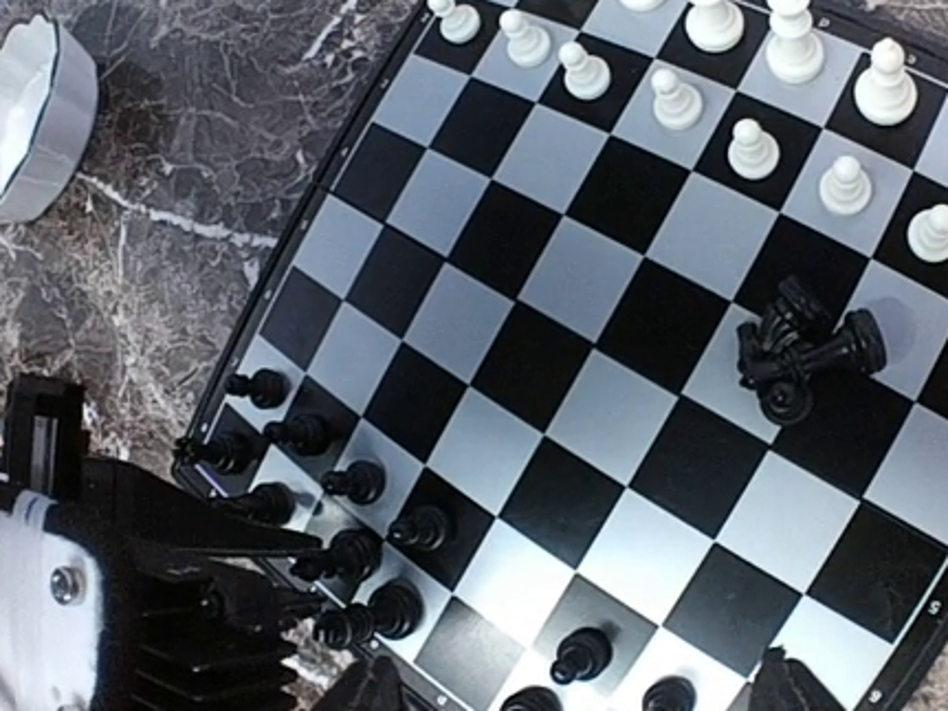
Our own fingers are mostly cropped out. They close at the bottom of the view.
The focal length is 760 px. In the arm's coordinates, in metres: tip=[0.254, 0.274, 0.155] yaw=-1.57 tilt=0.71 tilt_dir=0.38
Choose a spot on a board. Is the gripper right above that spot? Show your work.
Board: at (616, 315)
Where the gripper would land: (709, 572)
Gap right in the picture: about -0.027 m
Gap up in the picture: about 0.080 m
Picture right, in the arm's axes = (cos(yaw), sin(yaw)) = (cos(-1.57), sin(-1.57)) = (0.001, -1.000)
Picture up, in the arm's axes = (-sin(yaw), cos(yaw)) = (1.000, 0.001)
Move = gap right * picture right + gap up * picture up = -0.027 * (0.001, -1.000) + 0.080 * (1.000, 0.001) = (0.080, 0.027) m
Target = tip + move = (0.254, 0.274) + (0.080, 0.027) = (0.334, 0.301) m
Distance to move = sqrt(0.080^2 + 0.027^2) = 0.084 m
Lined up (within 0.02 m)? 0.084 >= 0.02, so no
